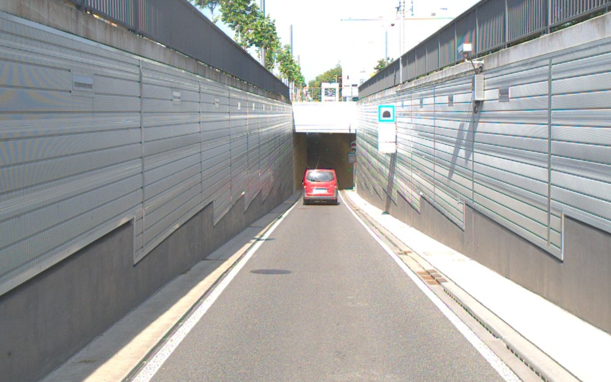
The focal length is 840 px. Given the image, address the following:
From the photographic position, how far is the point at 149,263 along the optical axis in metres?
10.3

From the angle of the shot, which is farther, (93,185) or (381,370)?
(93,185)

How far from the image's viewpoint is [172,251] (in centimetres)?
1193

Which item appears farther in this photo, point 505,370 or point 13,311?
point 505,370

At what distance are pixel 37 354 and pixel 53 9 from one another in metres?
2.58

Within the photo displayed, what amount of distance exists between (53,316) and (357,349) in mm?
2706

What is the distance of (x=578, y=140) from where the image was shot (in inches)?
355

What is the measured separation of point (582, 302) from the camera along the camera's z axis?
9.00m

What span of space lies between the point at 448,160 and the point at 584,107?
917cm

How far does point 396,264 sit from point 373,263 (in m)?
0.40

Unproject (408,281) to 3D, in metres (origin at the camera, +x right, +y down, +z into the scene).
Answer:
(1.54, 1.28, 12.54)

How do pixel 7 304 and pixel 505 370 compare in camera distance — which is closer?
pixel 7 304

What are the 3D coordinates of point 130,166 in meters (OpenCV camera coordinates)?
(-1.89, -0.25, 9.21)

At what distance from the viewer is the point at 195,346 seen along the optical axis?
7800mm

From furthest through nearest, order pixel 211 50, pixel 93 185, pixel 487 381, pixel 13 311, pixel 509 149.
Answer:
pixel 211 50
pixel 509 149
pixel 93 185
pixel 487 381
pixel 13 311

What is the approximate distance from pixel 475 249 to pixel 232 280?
4.93 metres

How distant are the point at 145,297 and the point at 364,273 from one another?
4514 millimetres

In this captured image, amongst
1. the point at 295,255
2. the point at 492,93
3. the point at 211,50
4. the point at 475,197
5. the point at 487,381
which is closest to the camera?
the point at 487,381

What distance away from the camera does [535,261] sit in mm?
10959

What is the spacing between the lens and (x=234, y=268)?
1416cm

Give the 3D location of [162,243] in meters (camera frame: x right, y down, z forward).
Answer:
(-1.89, 0.65, 11.20)

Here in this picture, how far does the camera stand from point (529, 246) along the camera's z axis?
36.6 feet

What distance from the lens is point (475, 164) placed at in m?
15.0
